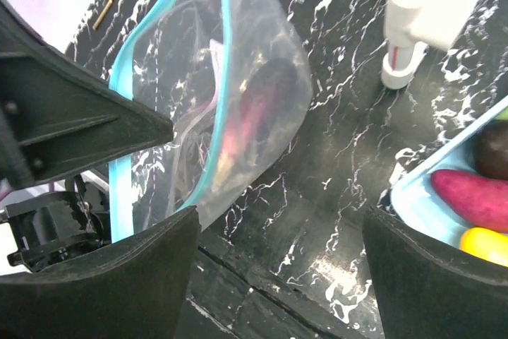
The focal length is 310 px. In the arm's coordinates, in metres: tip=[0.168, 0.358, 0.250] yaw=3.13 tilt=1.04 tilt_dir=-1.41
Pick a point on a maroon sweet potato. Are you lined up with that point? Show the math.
Maroon sweet potato: pixel (504, 206)
Spot straight below the gripper: (335, 215)
Gap right in the picture ~ 0.165 m
Gap up in the picture ~ 0.005 m
Picture right, in the arm's axes = (cos(yaw), sin(yaw)) = (cos(3.13), sin(3.13)) = (-1.000, 0.012)
Picture up, in the arm's axes = (-sin(yaw), cos(yaw)) = (-0.012, -1.000)
Move = gap right * picture right + gap up * picture up = 0.165 * (-1.000, 0.012) + 0.005 * (-0.012, -1.000) = (-0.165, -0.003) m
New position = tip + move = (0.168, 0.358) + (-0.165, -0.003) = (0.003, 0.355) m
Distance to move = sqrt((-0.165)**2 + (-0.003)**2) = 0.165 m
Lined up (within 0.02 m)? 0.165 >= 0.02, so no
